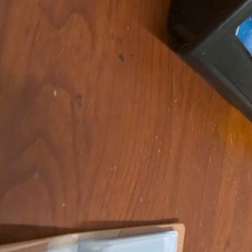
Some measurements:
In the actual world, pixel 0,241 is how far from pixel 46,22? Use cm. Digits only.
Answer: 8.6
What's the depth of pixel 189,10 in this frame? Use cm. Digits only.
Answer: 18.6
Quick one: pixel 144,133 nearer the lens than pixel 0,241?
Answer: no
